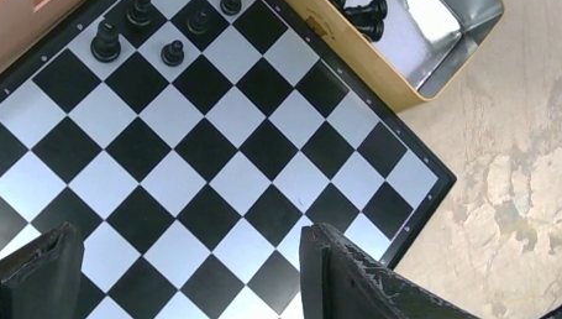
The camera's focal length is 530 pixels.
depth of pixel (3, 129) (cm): 31
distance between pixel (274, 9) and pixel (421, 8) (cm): 14
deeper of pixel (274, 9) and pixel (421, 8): pixel (421, 8)
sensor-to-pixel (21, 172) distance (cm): 31
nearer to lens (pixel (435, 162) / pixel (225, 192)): pixel (225, 192)
